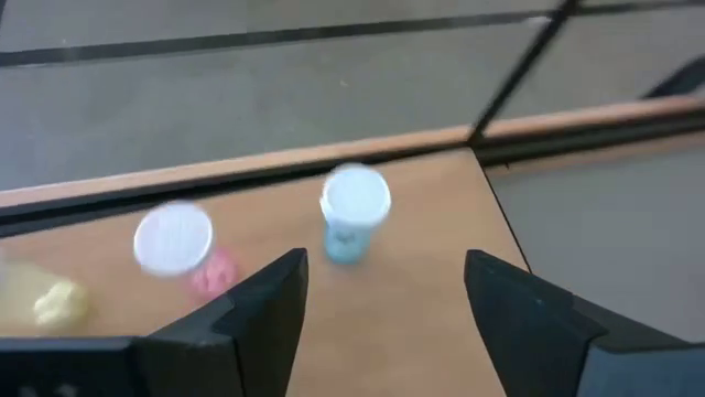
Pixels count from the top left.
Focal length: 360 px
Estimate the camera's range to the spot at pixel [169, 160]. Roughly is fine.
Answer: Approximately 761 millimeters.
What's the distance between the pink bottle at [181, 248] and the spot at pixel [229, 265]? Roughly is fine.
Answer: Approximately 57 millimeters.
depth from camera for the blue bottle at [353, 215]
Roughly is fine.
Answer: Approximately 136 millimeters.
